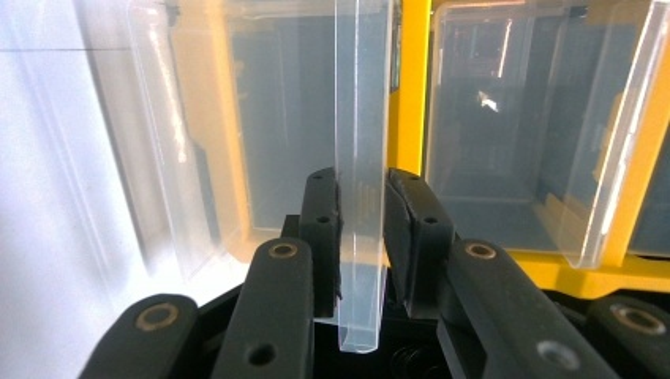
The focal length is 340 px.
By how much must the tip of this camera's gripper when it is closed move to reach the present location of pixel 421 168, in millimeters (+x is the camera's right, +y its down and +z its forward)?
(33, -17, 55)

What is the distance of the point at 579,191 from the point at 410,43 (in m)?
0.10

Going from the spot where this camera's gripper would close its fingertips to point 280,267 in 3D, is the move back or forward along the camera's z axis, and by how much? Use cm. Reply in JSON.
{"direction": "back", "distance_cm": 4.4}

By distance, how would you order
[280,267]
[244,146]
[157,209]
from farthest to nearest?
1. [244,146]
2. [157,209]
3. [280,267]

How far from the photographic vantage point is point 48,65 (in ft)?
0.36

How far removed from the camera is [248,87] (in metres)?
0.17

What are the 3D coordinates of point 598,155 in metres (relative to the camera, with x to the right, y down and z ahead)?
(0.114, -0.015, 0.147)

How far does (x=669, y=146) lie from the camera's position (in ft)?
0.47

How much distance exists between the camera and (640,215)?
0.513 feet

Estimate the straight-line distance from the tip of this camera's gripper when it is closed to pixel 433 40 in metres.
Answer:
0.09

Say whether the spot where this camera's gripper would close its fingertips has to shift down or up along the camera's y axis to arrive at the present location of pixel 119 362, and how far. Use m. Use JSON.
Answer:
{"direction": "down", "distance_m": 0.019}

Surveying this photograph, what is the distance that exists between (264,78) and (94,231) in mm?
100

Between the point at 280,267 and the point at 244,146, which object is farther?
the point at 244,146

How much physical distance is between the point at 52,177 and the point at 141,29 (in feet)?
0.24

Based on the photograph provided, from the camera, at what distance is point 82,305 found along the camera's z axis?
5.01 inches

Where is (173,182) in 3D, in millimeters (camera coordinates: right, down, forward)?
(-81, -3, 172)

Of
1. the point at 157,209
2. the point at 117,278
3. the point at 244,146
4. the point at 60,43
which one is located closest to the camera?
the point at 60,43

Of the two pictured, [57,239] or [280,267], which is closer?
[280,267]

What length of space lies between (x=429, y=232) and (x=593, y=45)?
129 mm

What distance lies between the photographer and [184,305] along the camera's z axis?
60 mm

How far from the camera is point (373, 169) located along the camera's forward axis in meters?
0.10

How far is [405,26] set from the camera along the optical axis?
0.473 ft

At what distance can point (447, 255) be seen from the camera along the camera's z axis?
0.256 feet

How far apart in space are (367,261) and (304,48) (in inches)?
4.26

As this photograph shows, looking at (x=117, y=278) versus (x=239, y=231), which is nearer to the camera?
(x=117, y=278)

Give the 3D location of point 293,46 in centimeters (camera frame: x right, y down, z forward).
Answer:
(-2.0, -6.8, 16.3)

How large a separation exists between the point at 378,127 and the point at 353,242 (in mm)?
35
